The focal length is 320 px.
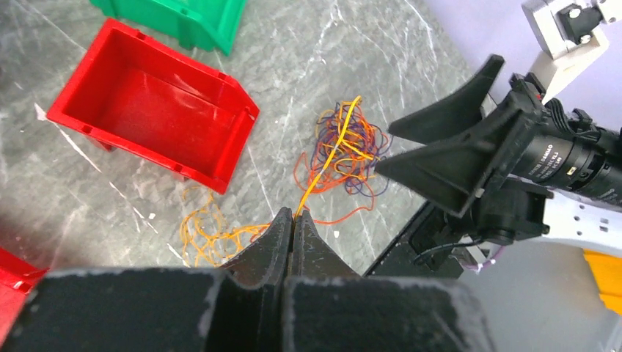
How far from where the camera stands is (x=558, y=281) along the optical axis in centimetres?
61.6

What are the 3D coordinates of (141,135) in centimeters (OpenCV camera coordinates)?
(-20.5, -5.2, 38.3)

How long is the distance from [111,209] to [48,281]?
387 mm

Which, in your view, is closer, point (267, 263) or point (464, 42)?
point (267, 263)

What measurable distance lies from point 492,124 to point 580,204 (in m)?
0.287

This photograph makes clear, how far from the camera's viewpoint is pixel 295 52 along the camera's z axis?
18.74 inches

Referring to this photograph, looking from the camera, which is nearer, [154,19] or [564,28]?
[564,28]

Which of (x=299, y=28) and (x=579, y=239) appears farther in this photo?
(x=299, y=28)

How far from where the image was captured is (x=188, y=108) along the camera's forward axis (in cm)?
40.7

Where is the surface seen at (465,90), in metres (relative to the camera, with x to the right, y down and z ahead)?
(0.145, -0.082, 0.295)

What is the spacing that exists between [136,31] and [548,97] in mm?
375

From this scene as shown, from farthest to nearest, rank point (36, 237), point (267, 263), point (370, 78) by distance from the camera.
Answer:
point (370, 78) → point (36, 237) → point (267, 263)

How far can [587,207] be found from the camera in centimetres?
38.6

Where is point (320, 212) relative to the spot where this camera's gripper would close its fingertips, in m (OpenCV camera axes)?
(0.021, 0.032, 0.307)

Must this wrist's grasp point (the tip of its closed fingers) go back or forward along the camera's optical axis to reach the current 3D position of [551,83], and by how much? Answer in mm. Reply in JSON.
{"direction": "forward", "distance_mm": 67}

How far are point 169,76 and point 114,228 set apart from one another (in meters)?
0.190

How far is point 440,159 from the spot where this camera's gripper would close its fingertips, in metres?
0.147

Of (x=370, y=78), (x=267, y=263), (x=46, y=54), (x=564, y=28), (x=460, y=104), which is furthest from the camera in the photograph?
(x=370, y=78)

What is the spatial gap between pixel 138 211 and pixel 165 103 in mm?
138

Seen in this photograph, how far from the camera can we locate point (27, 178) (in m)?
0.339

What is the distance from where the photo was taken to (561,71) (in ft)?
0.695

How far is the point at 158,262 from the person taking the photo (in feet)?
1.226

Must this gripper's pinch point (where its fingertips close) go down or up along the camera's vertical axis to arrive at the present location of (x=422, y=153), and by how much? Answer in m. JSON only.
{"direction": "up", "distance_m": 0.037}

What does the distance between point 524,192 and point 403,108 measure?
0.223 m

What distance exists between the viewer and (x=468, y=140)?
22.3 centimetres

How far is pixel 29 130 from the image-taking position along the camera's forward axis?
13.60 inches

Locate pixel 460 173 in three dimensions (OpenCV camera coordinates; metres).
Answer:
(0.116, -0.003, 0.242)
